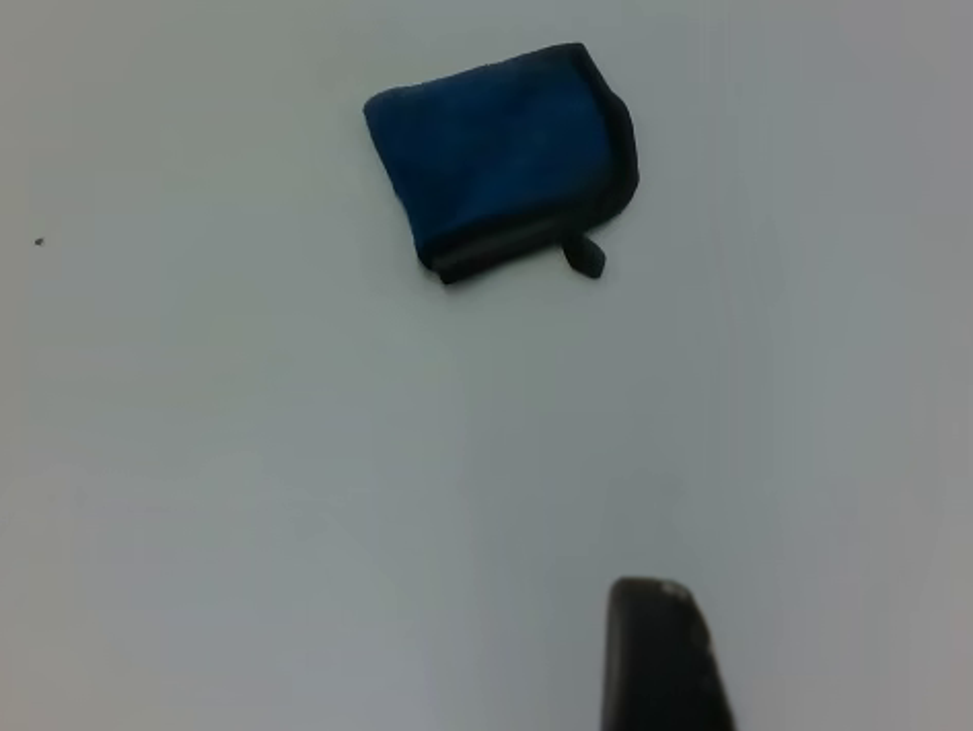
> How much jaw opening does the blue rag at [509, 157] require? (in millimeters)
112 mm
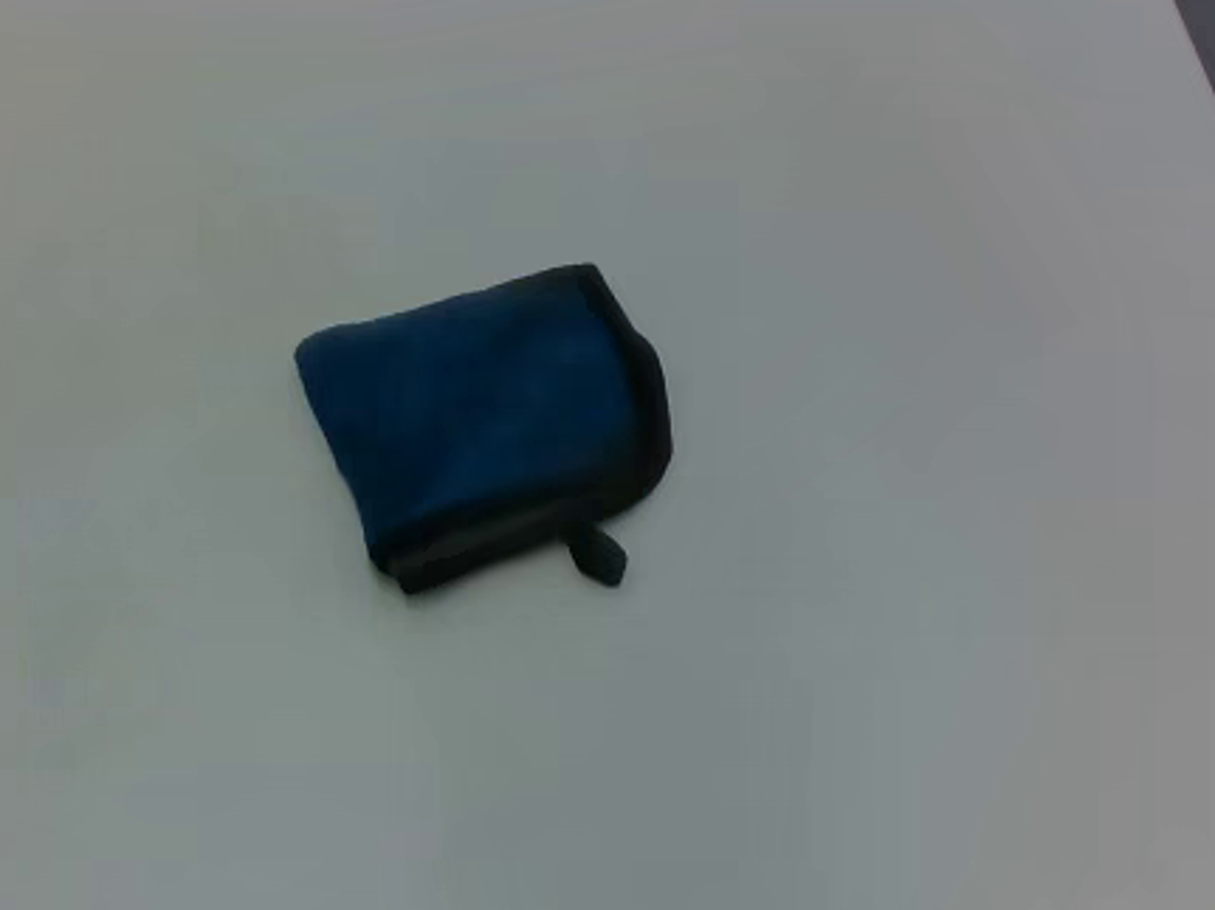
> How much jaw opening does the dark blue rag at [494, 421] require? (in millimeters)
112 mm
